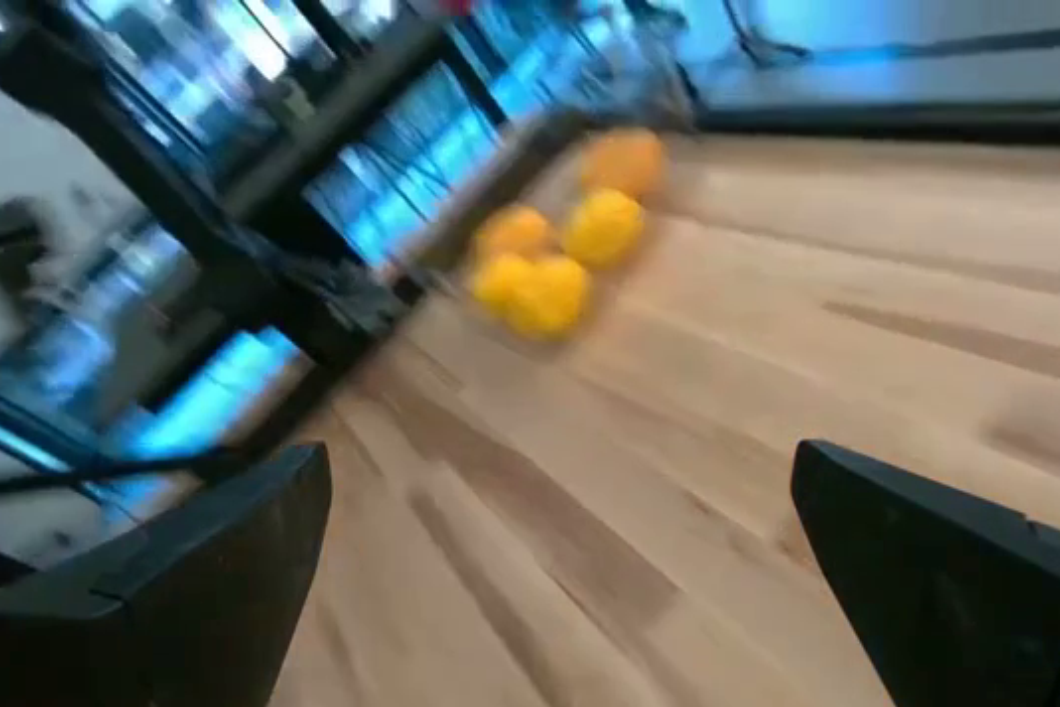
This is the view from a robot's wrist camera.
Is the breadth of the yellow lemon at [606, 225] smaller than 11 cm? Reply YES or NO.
YES
